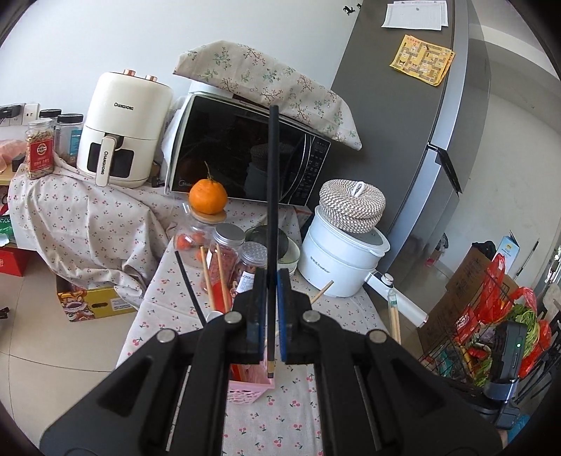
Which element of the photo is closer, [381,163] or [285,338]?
[285,338]

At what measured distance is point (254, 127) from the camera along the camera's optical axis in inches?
20.04

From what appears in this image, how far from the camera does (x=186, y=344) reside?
68 mm

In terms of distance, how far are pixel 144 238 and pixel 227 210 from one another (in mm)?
258

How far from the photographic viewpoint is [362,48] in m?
0.682

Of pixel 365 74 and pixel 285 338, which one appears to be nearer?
pixel 285 338

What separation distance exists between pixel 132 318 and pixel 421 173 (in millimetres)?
1041

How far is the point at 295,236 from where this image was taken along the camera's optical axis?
0.807 meters

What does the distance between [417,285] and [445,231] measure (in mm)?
1104

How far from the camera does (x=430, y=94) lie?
485mm

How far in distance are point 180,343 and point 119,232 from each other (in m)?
0.527

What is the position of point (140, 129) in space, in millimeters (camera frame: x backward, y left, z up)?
(-424, 320, 222)

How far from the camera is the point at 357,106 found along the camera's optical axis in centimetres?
74.5

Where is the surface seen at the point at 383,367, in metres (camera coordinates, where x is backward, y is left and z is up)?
(-0.049, -0.035, -0.046)

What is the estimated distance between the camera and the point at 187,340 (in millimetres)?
70

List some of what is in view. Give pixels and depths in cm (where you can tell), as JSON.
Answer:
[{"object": "black chopstick", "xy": [272, 196]}, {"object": "microwave", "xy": [245, 158], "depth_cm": 54.9}, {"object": "wire rack", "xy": [491, 333]}, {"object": "air fryer", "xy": [122, 129], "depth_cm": 39.1}, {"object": "pink utensil basket", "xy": [250, 386], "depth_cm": 19.0}]

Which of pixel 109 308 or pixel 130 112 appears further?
pixel 109 308

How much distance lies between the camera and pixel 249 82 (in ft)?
1.360
